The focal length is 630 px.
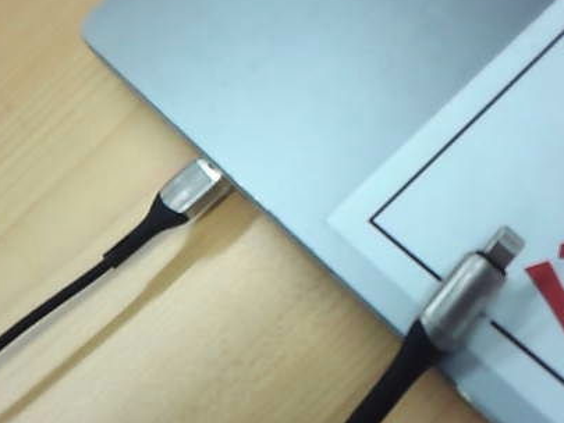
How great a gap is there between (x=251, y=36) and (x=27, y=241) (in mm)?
104

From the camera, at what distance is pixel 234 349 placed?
16.9cm

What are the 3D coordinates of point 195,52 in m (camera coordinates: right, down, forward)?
(-0.027, -0.050, 0.198)

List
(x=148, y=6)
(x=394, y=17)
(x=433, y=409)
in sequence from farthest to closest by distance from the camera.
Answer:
(x=148, y=6) → (x=394, y=17) → (x=433, y=409)

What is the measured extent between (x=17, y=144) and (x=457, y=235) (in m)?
0.178

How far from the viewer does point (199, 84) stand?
0.191 metres

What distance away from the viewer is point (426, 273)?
0.451ft

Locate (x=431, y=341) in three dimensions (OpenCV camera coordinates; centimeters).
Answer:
(2.9, 2.5, 12.3)

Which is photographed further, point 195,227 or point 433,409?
point 195,227

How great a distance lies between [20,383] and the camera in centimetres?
18.9

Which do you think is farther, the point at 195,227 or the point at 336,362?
the point at 195,227

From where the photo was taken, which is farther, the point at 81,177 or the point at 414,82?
the point at 81,177

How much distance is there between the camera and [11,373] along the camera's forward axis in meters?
0.192

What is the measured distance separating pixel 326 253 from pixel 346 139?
0.104ft

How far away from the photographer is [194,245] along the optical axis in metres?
0.190

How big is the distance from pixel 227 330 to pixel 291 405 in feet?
0.094

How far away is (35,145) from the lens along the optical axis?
24.0 cm

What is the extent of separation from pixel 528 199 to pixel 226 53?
0.328 ft

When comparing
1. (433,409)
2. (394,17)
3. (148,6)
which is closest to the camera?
(433,409)

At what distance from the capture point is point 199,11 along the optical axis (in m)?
0.207

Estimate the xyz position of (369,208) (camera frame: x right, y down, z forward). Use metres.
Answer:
(0.021, -0.001, 0.150)

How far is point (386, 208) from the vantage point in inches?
5.85
